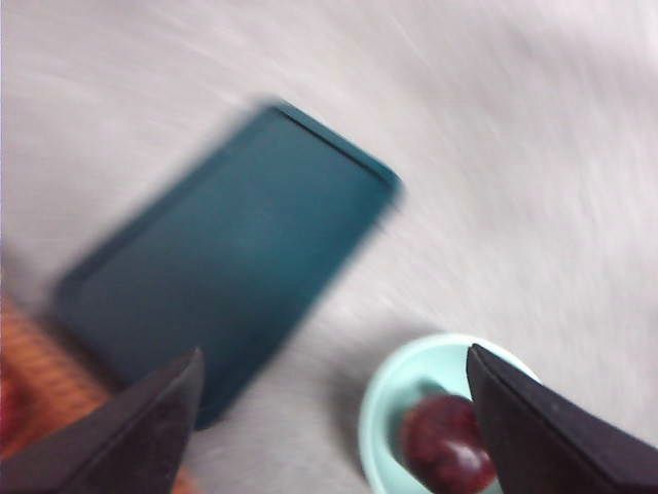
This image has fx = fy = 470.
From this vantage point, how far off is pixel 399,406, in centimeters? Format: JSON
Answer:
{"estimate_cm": 33.1}
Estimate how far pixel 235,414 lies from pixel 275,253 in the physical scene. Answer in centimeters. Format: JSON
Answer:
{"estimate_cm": 12.4}
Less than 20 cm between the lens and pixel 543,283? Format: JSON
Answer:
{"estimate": false}
